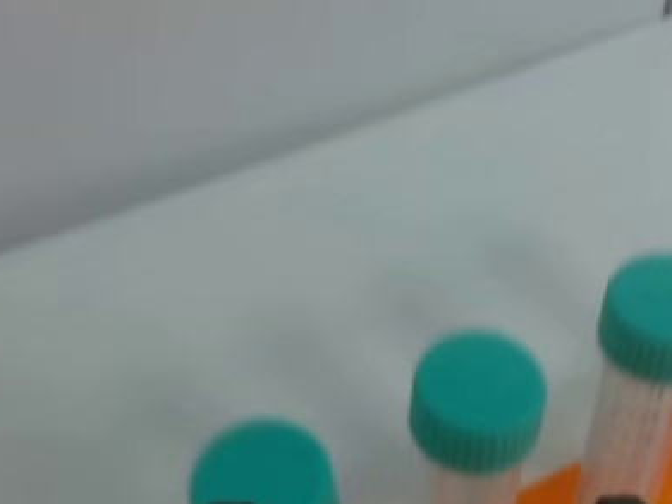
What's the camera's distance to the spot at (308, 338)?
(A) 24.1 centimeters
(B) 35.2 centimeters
(B)
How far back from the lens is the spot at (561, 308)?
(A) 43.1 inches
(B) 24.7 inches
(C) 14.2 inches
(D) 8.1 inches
(C)
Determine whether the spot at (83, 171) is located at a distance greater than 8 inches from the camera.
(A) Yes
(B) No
(A)
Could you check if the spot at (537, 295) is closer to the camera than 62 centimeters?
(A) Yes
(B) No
(A)
